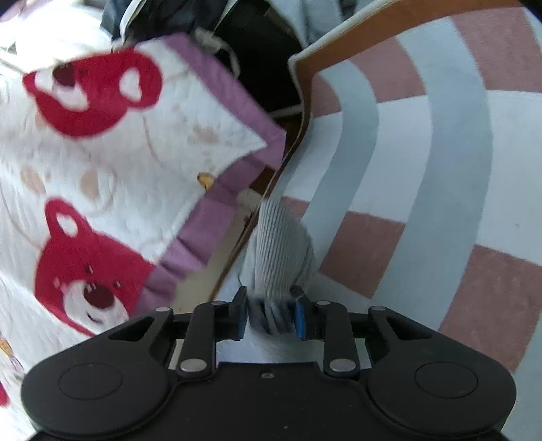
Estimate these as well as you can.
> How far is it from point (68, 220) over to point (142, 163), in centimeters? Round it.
about 12 centimeters
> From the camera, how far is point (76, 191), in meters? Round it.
about 0.22 meters
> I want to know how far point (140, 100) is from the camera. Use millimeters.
about 212 millimeters
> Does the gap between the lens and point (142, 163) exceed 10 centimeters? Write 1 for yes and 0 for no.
1
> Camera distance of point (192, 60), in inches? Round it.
about 7 inches
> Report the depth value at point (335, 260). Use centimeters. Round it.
about 22 centimeters
